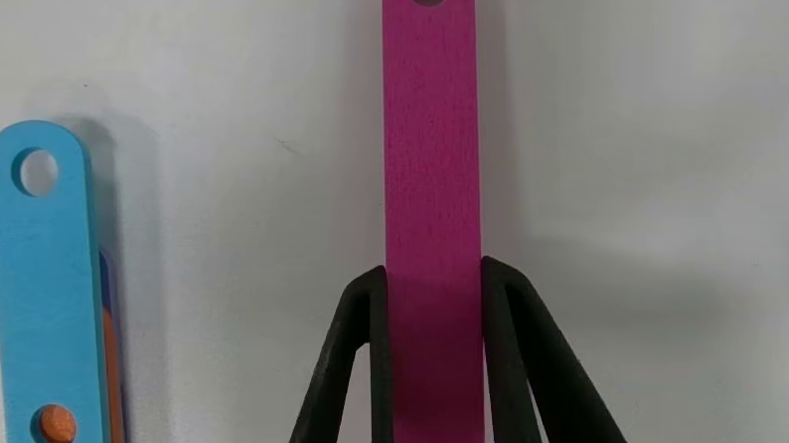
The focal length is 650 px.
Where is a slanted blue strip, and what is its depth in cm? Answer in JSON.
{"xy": [45, 247], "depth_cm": 12.5}
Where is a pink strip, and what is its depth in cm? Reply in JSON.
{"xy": [429, 31], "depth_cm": 12.2}
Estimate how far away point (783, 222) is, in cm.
13.0
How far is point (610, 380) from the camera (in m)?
0.132
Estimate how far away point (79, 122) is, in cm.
13.6
